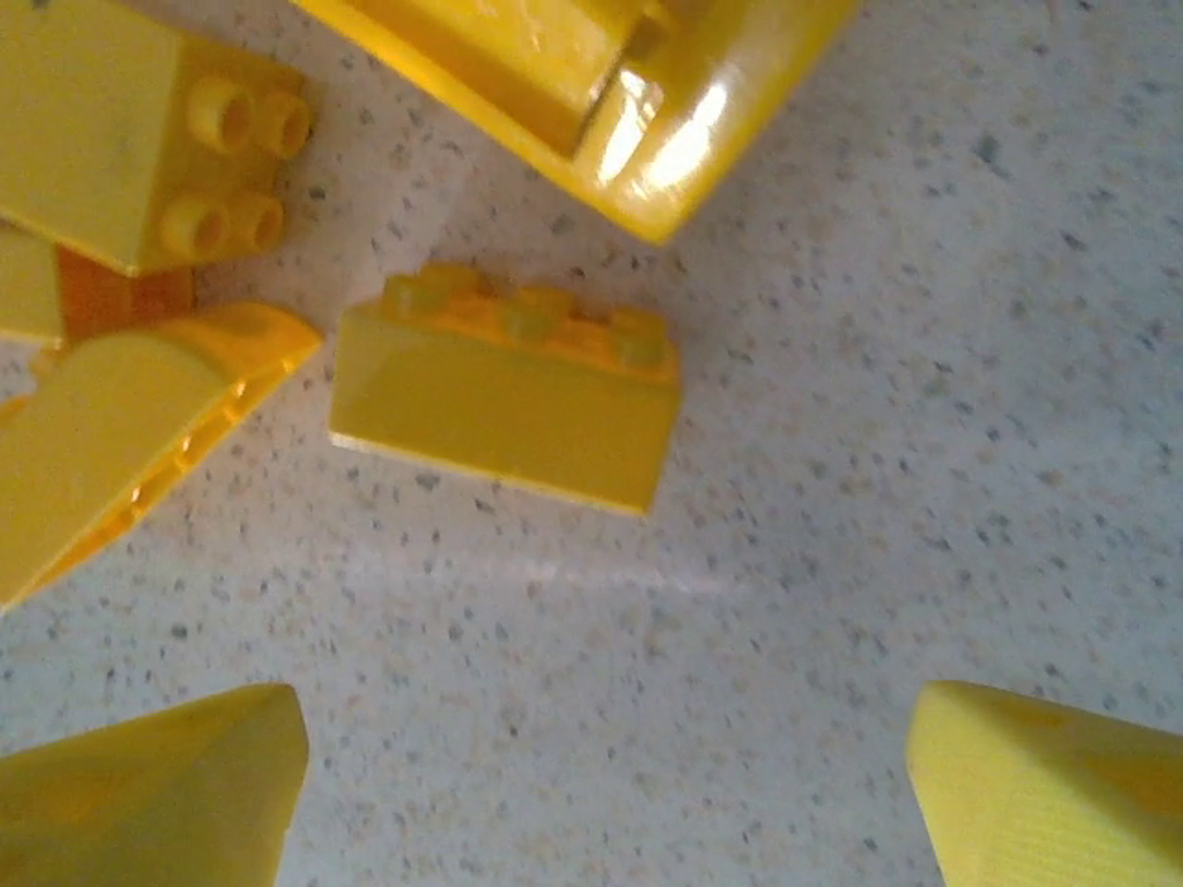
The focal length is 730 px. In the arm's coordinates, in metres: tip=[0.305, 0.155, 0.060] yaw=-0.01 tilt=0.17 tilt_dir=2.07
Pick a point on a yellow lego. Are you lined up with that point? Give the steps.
Yellow lego: pixel (511, 387)
Going straight down, the gripper lands at: (624, 547)
Gap right in the image ≈ -0.014 m
Gap up in the image ≈ 0.040 m
Image right, in the arm's axes = (cos(yaw), sin(yaw)) = (cos(-0.01), sin(-0.01)) = (1.000, -0.010)
Image up, in the arm's axes = (-sin(yaw), cos(yaw)) = (0.010, 1.000)
Move = gap right × image right + gap up × image up = -0.014 × (1.000, -0.010) + 0.040 × (0.010, 1.000) = (-0.014, 0.040) m
New position = tip + move = (0.305, 0.155) + (-0.014, 0.040) = (0.291, 0.195) m
Length of the move = √((-0.014)² + 0.040²) = 0.042 m
Lined up (within 0.02 m)? 0.042 ≥ 0.02, so no
